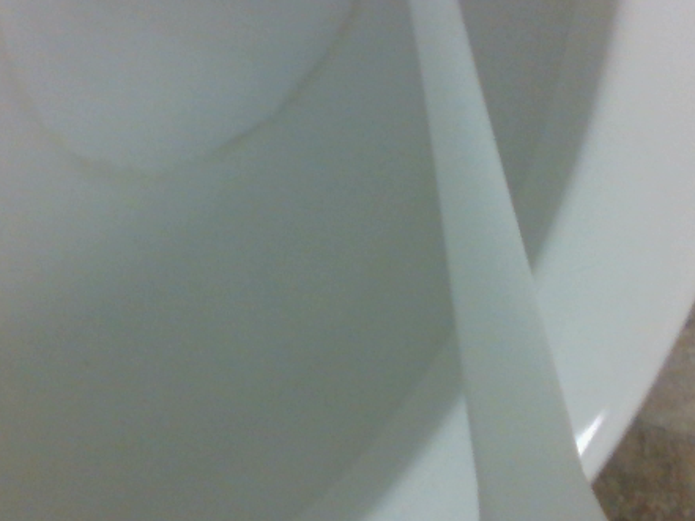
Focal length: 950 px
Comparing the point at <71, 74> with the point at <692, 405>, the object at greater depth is the point at <692, 405>.
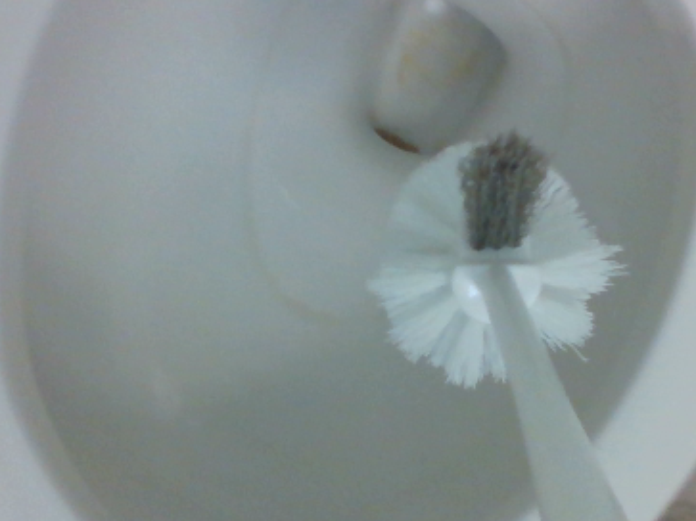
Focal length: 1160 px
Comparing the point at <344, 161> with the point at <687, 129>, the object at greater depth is the point at <344, 161>.
